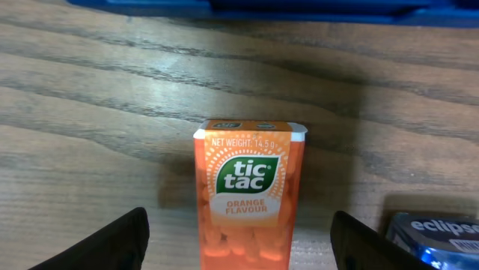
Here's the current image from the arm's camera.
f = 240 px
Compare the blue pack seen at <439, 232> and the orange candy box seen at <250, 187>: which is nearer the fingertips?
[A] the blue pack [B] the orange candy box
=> B
